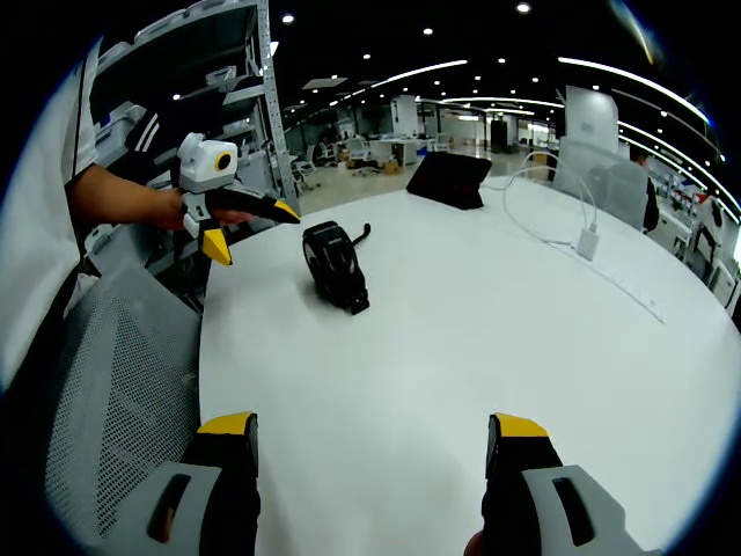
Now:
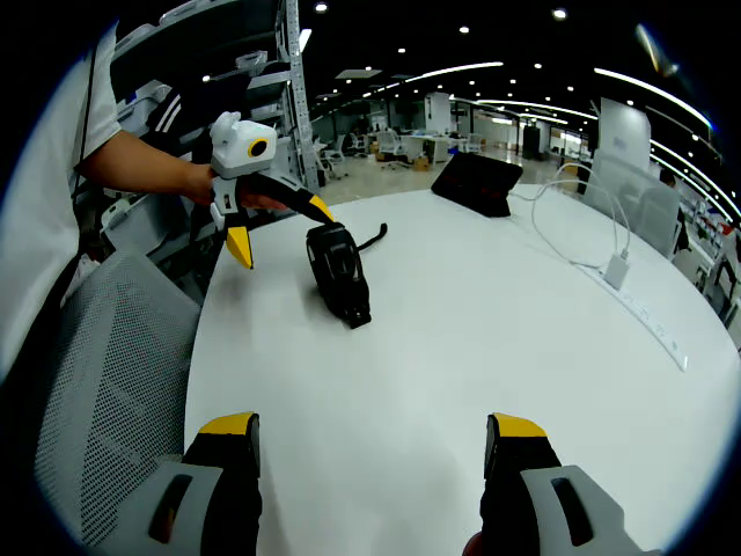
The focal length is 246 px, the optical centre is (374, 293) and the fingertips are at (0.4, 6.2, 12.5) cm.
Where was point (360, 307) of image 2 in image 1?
[358, 294]
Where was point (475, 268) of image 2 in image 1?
[456, 254]
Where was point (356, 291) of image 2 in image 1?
[352, 281]
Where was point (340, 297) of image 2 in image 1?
[340, 286]
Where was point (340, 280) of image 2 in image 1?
[338, 272]
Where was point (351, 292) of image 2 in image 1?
[348, 283]
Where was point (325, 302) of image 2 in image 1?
[323, 296]
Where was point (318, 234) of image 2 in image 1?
[314, 233]
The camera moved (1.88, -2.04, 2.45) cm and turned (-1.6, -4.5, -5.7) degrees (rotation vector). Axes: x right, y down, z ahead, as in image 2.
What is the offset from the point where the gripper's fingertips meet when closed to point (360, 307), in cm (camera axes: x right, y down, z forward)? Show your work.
In image 1: (358, 294)
Lens distortion: small
Without the rotation = (358, 294) rotated by (1.6, 4.5, 5.7) degrees = (378, 287)
Shift in y = 287 − 307 = -20 px
Pixels from centre = 287 − 293 = -6 px
Depth = (focal length × move down − pixels from centre × move ahead) ÷ shift = (246 × (-2.04) − (-6) × 2.45) ÷ (-20) = (-501.84 − (-14.7)) ÷ (-20) = -487.14 ÷ (-20) = 24.4 cm
Right of the camera = (x − centre x) × depth ÷ focal length = (360 − 374) × 24.4 ÷ 246 = -1.4 cm
Down from the camera = (y − centre y) × depth ÷ focal length = (307 − 293) × 24.4 ÷ 246 = 1.4 cm
From the fingertips = (right, down, depth) − fingertips = (-1.4, 1.4, 24.4) − (0.4, 6.2, 12.5) = (-1.8, -4.8, 11.9) cm
Between the fingers? no
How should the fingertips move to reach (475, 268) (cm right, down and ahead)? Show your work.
In image 1: (456, 254)
Lens distortion: small
Without the rotation = (456, 254) rotated by (1.6, 4.5, 5.7) degrees = (482, 255)
Shift in y = 255 − 268 = -13 px
Pixels from centre = 255 − 293 = -38 px
Depth = (focal length × move down − pixels from centre × move ahead) ÷ shift = (246 × (-2.04) − (-38) × 2.45) ÷ (-13) = (-501.84 − (-93.1)) ÷ (-13) = -408.74 ÷ (-13) = 31.4 cm
Right of the camera ≈ 13.8 cm
Down from the camera ≈ -3.5 cm
From the fingertips = (right, down, depth) − fingertips = (13.8, -3.5, 31.4) − (0.4, 6.2, 12.5) = (13.4, -9.7, 18.9) cm
Between the fingers? no
